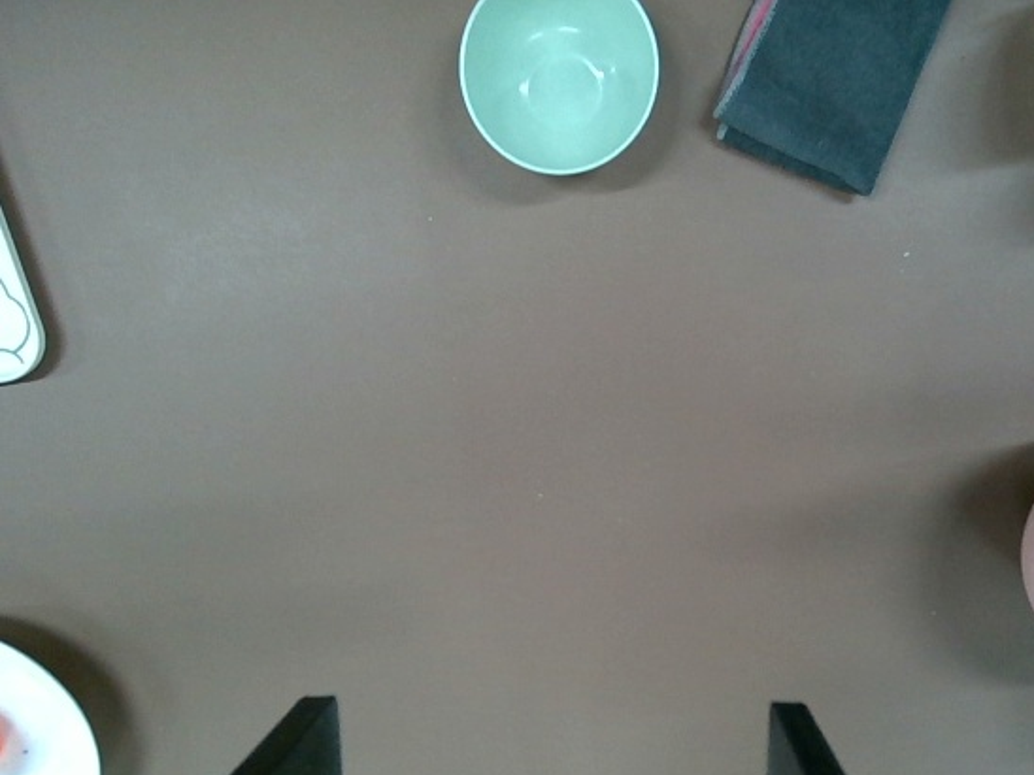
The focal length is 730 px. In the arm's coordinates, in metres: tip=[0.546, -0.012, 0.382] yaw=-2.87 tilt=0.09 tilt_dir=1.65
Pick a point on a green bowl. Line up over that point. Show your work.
Green bowl: pixel (559, 72)
Going straight down, the gripper lands at: (597, 431)
Error right in the image ≈ -0.021 m
Error up in the image ≈ 0.241 m
Image right, in the arm's axes = (cos(yaw), sin(yaw)) = (cos(-2.87), sin(-2.87)) = (-0.963, -0.268)
Image up, in the arm's axes = (-sin(yaw), cos(yaw)) = (0.268, -0.963)
Move = error right × image right + error up × image up = -0.021 × (-0.963, -0.268) + 0.241 × (0.268, -0.963) = (0.085, -0.226) m
New position = tip + move = (0.546, -0.012) + (0.085, -0.226) = (0.631, -0.238) m
Distance to move = √(0.085² + (-0.226)²) = 0.241 m
Lined up before moving (within 0.02 m)? 0.241 ≥ 0.02, so no
